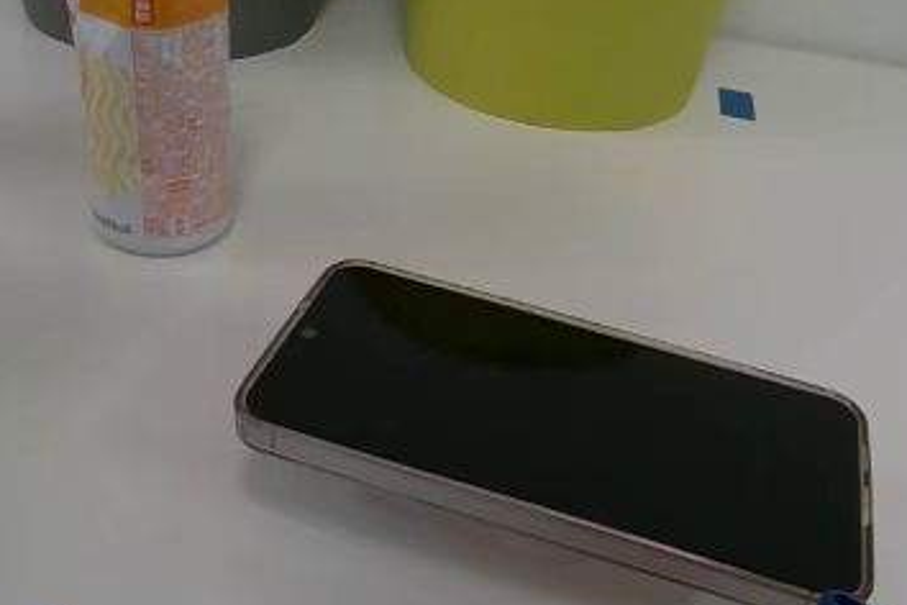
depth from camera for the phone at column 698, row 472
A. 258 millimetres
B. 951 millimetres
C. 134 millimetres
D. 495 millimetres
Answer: A
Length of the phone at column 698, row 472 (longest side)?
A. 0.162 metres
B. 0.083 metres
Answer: A
